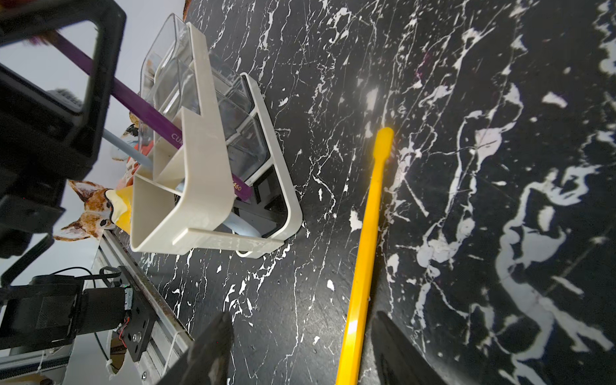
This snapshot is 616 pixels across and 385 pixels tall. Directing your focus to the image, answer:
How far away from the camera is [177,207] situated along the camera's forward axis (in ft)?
0.412

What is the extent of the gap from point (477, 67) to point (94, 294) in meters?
0.531

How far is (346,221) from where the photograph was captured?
18.6cm

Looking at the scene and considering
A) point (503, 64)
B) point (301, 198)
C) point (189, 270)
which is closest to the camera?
point (503, 64)

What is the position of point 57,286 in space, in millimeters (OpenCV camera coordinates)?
(-348, 121, 293)

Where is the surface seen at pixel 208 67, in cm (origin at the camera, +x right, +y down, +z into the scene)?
(-9.6, -11.2, 21.2)

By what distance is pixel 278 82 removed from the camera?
0.926 ft

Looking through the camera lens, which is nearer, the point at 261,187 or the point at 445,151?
the point at 445,151

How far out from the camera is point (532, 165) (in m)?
0.130

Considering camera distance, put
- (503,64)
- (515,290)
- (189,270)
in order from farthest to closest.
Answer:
(189,270) → (503,64) → (515,290)

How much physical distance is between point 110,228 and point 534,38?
0.824m

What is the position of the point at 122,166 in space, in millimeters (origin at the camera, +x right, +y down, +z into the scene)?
(-499, -65, 579)

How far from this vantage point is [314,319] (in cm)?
18.3

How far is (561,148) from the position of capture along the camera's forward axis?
12.5 cm

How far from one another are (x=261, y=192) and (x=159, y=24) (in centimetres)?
65.8

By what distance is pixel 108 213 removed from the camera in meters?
0.571

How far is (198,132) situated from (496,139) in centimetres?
19.4

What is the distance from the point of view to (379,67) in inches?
7.94

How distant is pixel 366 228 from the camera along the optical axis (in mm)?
162

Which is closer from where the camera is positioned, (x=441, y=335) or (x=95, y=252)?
(x=441, y=335)

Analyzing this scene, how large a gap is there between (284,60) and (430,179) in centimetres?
22.7

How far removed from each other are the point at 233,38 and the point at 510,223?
0.438 metres

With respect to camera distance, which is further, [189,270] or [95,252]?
[95,252]
